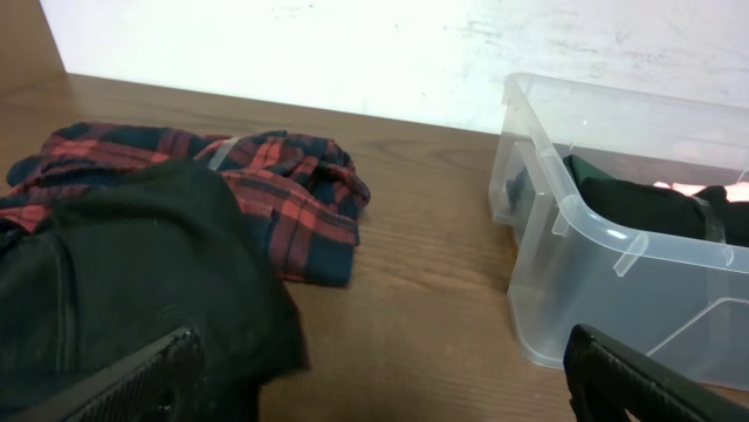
the dark cloth seen at column 287, row 171 depth value (millimetres) = 334
the dark cloth seen at column 287, row 171 lateral displacement (millimetres) = left by 79
